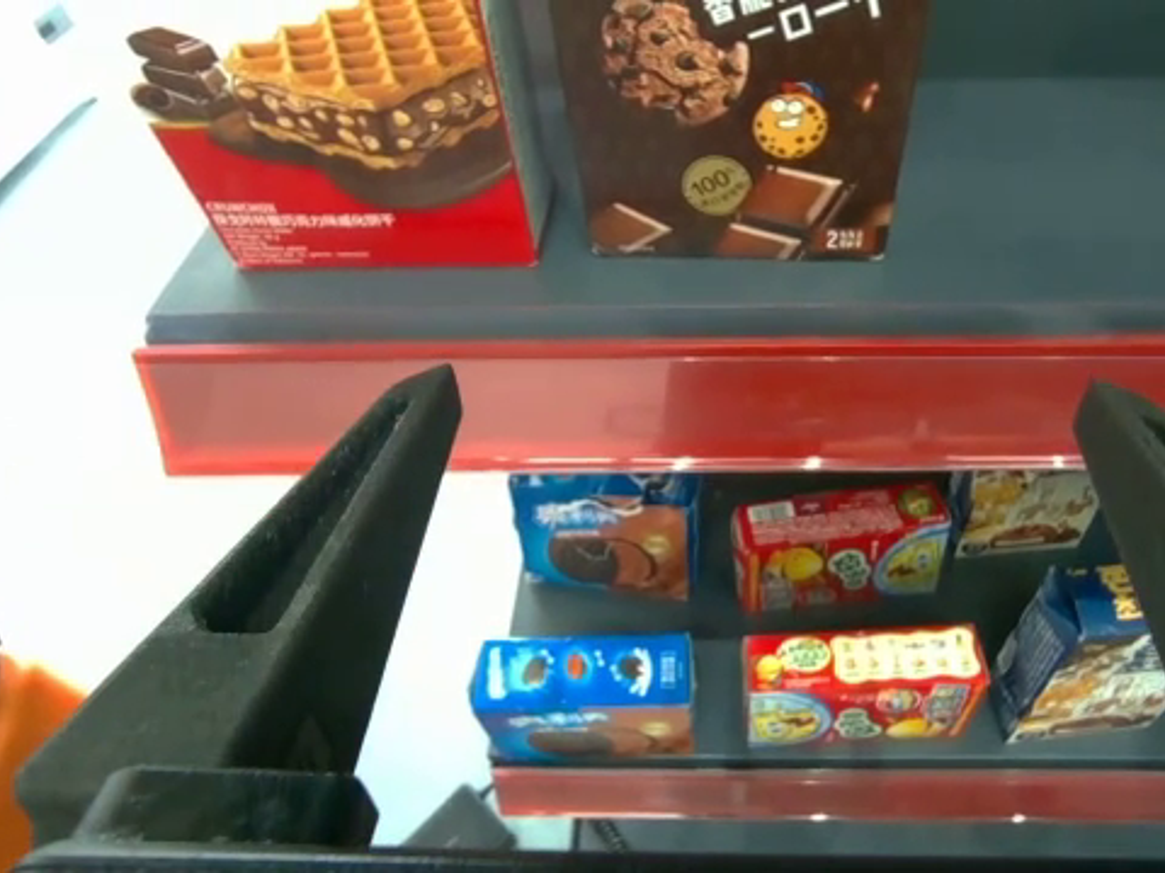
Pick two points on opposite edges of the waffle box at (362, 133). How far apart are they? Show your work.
Real size ~ 9.4 cm
Opposite edges: (160, 136), (511, 132)
Apparent size = sqrt((511 - 160)**2 + (136 - 132)**2) = 351 px
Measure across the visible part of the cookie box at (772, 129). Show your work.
Real size ~ 8.7 cm
Opposite edges: (571, 129), (906, 129)
Apparent size = 906 - 571 = 335 px
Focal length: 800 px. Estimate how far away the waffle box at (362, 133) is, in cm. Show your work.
Depth = focal length * real size / apparent size = 800 * 9.4 / 351 = 21.4 cm
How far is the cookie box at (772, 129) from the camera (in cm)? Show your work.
Depth = focal length * real size / apparent size = 800 * 8.7 / 335 = 20.8 cm
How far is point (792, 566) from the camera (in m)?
0.543
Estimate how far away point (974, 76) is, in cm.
30.5
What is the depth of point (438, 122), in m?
0.205
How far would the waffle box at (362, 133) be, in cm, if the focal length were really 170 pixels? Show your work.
Depth = focal length * real size / apparent size = 170 * 9.4 / 351 = 4.6 cm
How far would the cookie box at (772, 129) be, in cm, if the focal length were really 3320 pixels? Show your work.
Depth = focal length * real size / apparent size = 3320 * 8.7 / 335 = 86.2 cm
